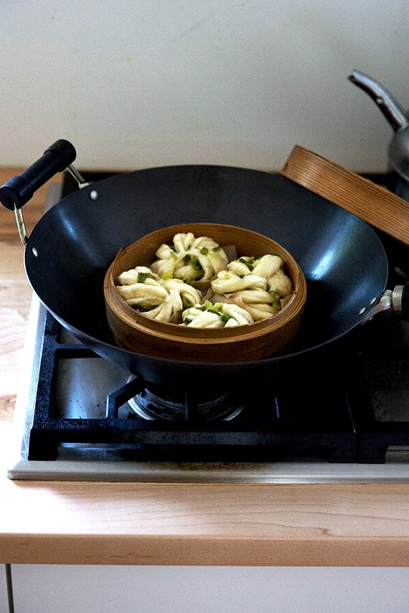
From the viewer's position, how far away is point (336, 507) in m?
0.73

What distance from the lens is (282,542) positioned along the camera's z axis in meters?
0.69

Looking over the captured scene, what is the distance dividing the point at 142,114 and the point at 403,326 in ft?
1.90

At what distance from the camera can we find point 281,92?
3.97 feet

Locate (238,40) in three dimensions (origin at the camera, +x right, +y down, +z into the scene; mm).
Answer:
(56, -442, 1162)

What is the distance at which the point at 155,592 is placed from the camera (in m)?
0.76

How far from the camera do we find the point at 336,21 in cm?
115

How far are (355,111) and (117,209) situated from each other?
1.60 feet

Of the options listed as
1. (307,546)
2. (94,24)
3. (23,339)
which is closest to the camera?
(307,546)

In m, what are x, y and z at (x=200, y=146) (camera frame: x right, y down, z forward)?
(-0.01, -0.29, 1.27)

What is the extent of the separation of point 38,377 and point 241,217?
40 cm

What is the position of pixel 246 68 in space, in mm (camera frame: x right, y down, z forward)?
(72, -403, 1188)

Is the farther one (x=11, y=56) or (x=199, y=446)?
(x=11, y=56)

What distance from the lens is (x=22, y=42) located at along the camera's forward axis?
115 cm

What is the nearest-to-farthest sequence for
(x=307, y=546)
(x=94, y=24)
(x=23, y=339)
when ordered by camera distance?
(x=307, y=546) → (x=23, y=339) → (x=94, y=24)

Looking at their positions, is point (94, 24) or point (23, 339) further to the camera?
point (94, 24)

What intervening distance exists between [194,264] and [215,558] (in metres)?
0.37

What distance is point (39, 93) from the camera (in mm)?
1200

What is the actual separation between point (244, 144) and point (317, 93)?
156 millimetres

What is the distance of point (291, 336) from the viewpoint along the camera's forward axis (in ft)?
2.74

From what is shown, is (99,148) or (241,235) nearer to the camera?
(241,235)

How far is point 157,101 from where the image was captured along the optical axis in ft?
3.98

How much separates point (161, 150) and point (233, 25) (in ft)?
0.82
